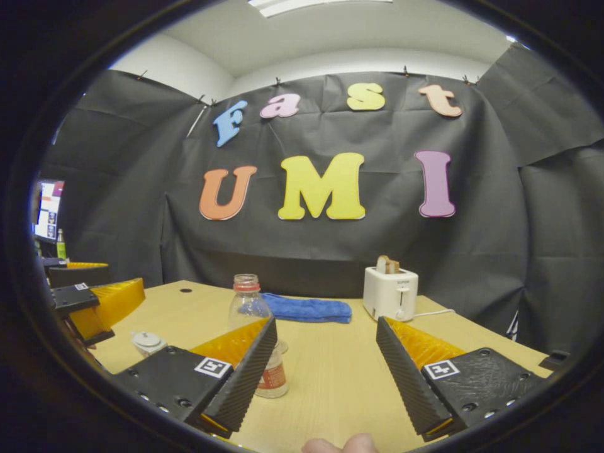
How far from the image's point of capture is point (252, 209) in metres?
0.890

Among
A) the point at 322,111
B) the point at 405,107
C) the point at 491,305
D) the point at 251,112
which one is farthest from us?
the point at 251,112

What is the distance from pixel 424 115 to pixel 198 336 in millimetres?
1252

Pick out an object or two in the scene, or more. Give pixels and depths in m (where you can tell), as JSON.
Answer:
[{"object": "teapot", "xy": [148, 343]}, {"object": "bottle", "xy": [247, 311], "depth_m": 0.208}]

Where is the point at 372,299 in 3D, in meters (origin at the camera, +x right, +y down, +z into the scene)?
(0.204, 0.247, 0.532)

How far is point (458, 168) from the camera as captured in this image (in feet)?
1.849

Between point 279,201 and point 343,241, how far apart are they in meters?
0.332

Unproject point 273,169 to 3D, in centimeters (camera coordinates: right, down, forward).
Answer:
(-13.8, -29.9, 90.0)

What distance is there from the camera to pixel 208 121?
1.242 m

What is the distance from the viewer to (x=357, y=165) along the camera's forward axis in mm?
756

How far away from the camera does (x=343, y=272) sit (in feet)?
2.367

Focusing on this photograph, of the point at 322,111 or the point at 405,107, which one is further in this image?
the point at 322,111

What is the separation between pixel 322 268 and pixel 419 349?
0.673 m

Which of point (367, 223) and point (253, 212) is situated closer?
point (367, 223)

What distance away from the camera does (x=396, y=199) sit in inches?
26.23

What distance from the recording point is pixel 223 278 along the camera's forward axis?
0.888m

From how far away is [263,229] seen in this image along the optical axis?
0.847 meters

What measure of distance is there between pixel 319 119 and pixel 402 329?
1038 mm
